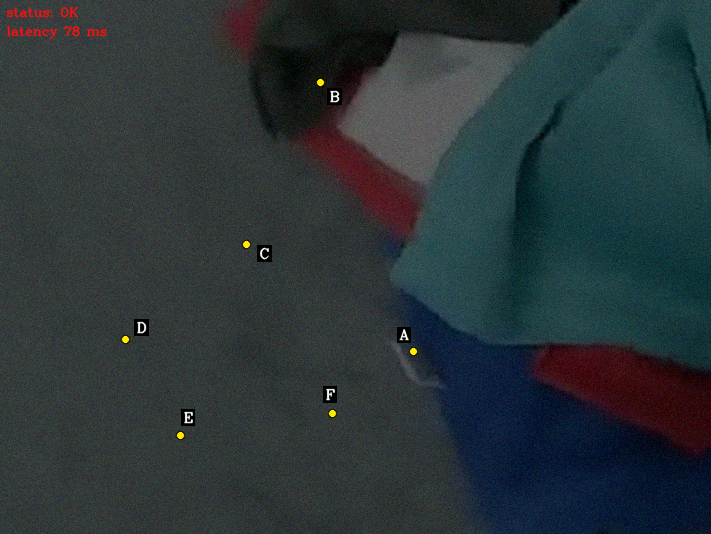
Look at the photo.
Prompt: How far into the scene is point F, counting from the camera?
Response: 258 millimeters.

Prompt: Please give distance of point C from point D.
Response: 41 millimeters.

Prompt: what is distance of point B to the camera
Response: 264 millimeters.

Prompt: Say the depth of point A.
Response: 259 millimeters.

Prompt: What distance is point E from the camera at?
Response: 273 millimeters.

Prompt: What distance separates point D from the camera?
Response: 287 millimeters.

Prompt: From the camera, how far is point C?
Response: 285 millimeters.

